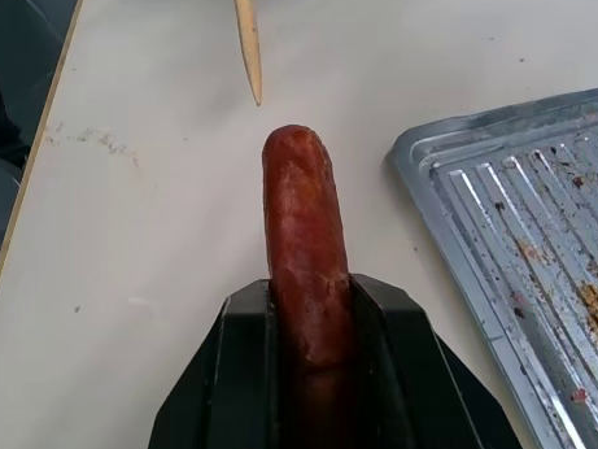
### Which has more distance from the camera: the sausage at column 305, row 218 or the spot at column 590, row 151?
spot at column 590, row 151

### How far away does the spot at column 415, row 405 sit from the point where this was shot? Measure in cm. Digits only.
6.1

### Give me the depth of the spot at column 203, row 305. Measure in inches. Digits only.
7.9

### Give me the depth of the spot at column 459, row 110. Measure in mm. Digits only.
257

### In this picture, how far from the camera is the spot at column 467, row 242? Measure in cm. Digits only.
20.9

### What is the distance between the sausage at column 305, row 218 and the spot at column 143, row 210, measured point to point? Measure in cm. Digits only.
14.5

